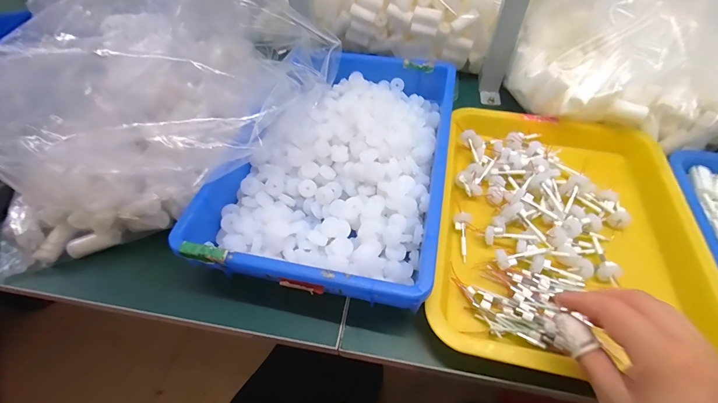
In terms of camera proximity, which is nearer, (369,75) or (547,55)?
(547,55)

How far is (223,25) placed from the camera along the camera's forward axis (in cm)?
42.7

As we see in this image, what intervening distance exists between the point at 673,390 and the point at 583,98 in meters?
0.341

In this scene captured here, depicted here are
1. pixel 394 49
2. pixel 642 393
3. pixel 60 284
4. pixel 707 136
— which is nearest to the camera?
pixel 642 393

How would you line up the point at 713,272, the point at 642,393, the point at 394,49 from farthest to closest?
the point at 394,49, the point at 713,272, the point at 642,393

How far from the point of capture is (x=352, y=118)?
1.329 feet

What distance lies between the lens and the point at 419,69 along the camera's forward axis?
499mm

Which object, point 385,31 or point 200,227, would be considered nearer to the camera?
point 200,227

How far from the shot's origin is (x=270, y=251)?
0.337m

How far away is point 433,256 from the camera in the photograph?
0.991 feet

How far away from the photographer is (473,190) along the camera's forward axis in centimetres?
39.9

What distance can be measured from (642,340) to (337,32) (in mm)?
545

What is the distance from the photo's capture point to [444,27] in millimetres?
505

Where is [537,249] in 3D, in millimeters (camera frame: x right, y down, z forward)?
(183, 49, 347)

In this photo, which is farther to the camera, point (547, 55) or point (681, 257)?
point (547, 55)

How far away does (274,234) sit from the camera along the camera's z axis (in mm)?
339

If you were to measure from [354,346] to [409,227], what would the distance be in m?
0.126

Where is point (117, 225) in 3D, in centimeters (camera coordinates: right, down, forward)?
(-26.0, 2.5, 36.5)

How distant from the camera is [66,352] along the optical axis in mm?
1151

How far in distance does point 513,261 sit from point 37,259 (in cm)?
50.2

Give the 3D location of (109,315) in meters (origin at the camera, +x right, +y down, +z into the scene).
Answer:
(-0.893, 0.409, 1.213)

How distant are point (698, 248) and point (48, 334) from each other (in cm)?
162.6

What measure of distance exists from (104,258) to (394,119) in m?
0.366
